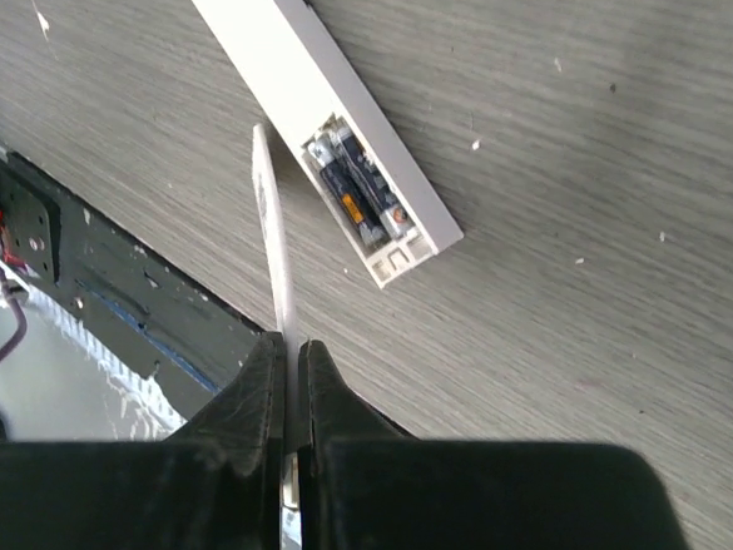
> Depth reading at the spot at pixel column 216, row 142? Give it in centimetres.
24.9 cm
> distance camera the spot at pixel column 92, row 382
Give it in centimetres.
41.7 cm
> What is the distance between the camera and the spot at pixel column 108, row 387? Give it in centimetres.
40.3 cm
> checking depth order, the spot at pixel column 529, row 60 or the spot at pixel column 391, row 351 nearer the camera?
the spot at pixel column 529, row 60
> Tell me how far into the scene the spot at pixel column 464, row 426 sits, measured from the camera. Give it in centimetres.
22.6 cm
